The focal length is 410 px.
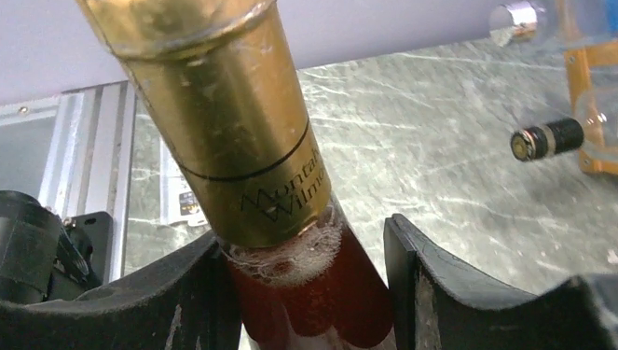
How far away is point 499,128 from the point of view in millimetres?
440

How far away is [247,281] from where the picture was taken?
100mm

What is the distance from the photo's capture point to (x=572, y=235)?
359 millimetres

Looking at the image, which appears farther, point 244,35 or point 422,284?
point 422,284

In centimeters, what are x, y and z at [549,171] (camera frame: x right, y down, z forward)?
(25.0, -0.4, 40.1)

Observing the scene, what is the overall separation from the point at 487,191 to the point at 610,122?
12.0cm

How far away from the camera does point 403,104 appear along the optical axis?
473 mm

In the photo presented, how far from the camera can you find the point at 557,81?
0.48m

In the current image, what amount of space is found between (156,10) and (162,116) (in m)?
0.02

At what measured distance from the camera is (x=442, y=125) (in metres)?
0.45

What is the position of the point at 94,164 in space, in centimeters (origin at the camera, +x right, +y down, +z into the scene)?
(-23.1, -1.1, 45.2)

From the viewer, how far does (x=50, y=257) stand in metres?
0.27

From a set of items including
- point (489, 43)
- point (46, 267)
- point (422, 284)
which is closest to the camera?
point (422, 284)

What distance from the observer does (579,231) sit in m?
0.36

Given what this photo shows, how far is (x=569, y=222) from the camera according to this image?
0.37 m

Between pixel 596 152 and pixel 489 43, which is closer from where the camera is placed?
pixel 596 152

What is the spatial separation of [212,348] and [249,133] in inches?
2.23

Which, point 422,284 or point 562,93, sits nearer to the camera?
point 422,284

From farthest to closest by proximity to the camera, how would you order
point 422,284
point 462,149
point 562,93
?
point 562,93 > point 462,149 > point 422,284

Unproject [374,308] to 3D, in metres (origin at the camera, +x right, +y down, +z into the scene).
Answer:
(0.018, 0.037, 0.112)

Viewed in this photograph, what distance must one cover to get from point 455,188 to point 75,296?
0.35 m

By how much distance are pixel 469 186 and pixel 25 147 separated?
0.49 m

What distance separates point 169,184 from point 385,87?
0.27m
